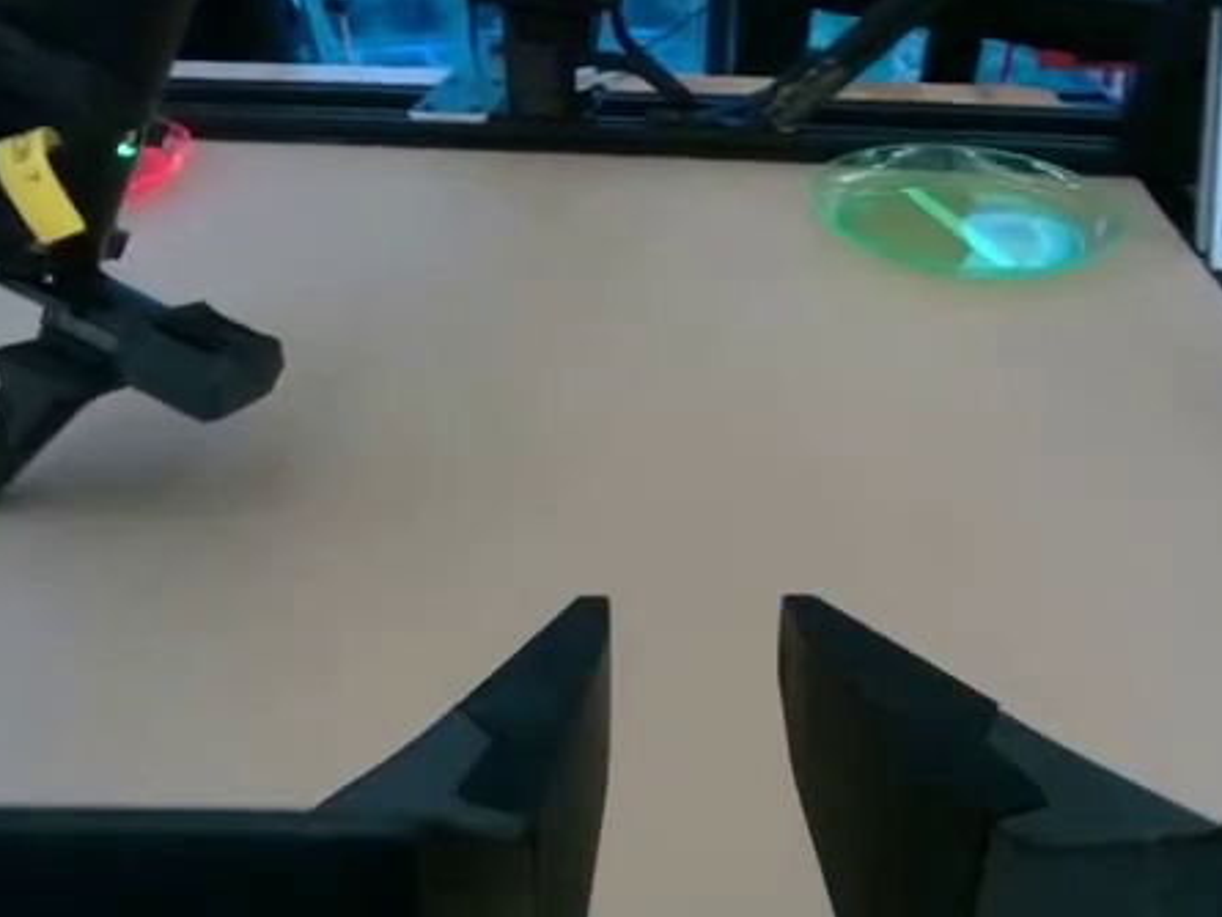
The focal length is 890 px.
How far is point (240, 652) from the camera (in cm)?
26.4
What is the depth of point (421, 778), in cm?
6.2
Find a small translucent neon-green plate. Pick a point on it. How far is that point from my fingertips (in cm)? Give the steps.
Where the fingertips would meet: at (691, 631), depth ~ 11.0 cm
Small translucent neon-green plate: at (976, 215), depth ~ 47.0 cm
Forward = object depth - fingertip depth = 47.0 - 11.0 = 36.0 cm
Right of the fingertips ~ 18.5 cm
Down from the fingertips ~ -15.8 cm
Total distance = sqrt(forward**2 + right**2 + down**2) = sqrt(36.0**2 + 18.5**2 + (-15.8)**2) = 43.4 cm
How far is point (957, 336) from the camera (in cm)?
39.1
